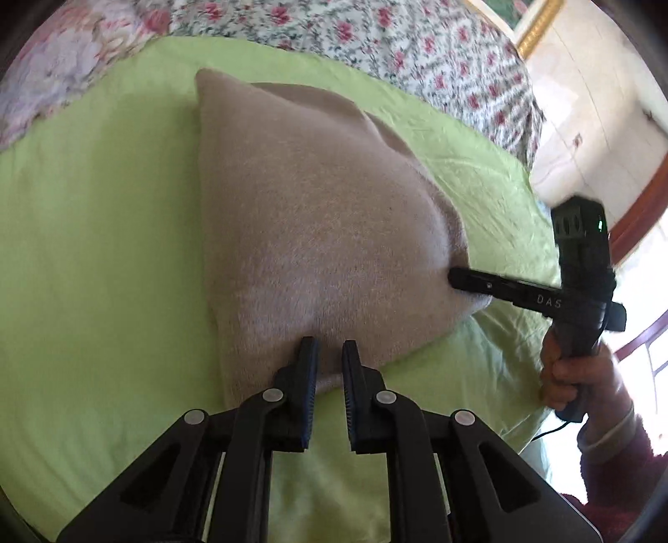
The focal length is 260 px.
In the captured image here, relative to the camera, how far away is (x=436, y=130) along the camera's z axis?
19.39 inches

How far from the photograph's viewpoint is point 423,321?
0.165 m

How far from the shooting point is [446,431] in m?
0.066

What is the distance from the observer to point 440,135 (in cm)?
49.0

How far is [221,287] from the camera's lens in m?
0.105

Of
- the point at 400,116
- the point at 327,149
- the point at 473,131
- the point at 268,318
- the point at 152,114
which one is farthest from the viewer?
the point at 473,131

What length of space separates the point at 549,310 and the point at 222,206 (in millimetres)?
226

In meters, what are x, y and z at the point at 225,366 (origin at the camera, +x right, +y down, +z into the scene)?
(-0.042, 0.035, 0.096)

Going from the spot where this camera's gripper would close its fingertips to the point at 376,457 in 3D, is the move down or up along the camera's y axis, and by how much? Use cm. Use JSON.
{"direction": "down", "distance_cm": 6.2}

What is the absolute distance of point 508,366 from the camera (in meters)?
0.207

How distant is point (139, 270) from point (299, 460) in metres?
0.134

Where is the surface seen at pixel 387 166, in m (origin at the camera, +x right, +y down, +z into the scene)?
(0.048, -0.095, 0.195)

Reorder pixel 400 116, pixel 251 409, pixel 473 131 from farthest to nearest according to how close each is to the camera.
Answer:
pixel 473 131, pixel 400 116, pixel 251 409

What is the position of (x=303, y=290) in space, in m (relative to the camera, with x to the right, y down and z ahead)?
(-0.012, 0.004, 0.118)

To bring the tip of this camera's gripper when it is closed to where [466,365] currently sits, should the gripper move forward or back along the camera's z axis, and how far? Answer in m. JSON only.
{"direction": "forward", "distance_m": 0.049}

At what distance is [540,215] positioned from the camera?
0.630 meters

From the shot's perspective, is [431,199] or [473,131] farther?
[473,131]

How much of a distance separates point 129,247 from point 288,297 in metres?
0.110

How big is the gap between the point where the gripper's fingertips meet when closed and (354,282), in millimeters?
38

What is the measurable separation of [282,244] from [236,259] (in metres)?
0.022

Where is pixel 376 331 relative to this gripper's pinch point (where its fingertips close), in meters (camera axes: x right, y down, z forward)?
(0.027, -0.007, 0.011)

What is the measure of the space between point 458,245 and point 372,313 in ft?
0.447

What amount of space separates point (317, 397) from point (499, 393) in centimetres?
18.6

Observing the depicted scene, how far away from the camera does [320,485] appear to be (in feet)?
0.325

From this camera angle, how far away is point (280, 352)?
4.13 inches

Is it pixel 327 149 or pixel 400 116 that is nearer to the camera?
pixel 327 149

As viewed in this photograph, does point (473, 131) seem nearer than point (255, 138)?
No
